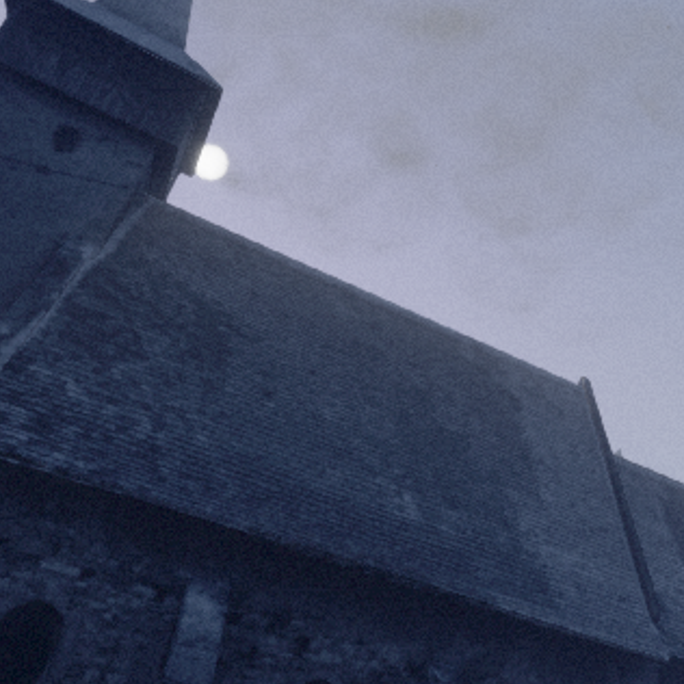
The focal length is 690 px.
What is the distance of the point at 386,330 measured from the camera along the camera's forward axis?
1677 centimetres

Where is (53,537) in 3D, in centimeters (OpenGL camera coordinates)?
(-407, -281, -1070)

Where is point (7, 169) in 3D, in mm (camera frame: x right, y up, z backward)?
(-6231, 3282, -13915)

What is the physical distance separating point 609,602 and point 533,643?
2.07 metres

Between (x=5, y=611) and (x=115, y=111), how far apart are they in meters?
9.40

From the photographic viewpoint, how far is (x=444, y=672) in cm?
1189

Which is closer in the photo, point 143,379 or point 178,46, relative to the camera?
point 143,379

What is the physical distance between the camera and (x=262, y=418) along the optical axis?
13.0 metres

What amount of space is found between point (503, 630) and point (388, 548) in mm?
2729

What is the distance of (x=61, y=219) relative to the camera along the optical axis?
14.0m

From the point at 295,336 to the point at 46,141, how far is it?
616 cm

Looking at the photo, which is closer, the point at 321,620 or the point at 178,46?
the point at 321,620

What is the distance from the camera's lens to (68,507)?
10827 mm

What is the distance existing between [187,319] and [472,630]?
7.91 m

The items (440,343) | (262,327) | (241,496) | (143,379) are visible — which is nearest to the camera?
(241,496)

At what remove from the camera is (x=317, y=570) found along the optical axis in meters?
11.7

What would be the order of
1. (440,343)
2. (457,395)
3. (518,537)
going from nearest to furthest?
(518,537) → (457,395) → (440,343)

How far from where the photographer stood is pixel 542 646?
1265cm

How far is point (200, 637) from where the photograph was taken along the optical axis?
10.3m

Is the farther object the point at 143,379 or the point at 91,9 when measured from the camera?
the point at 91,9

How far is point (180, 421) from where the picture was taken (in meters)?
12.2

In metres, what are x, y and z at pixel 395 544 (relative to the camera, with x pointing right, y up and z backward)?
(0.99, -3.53, -12.22)

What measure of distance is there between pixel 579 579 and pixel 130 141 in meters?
12.8
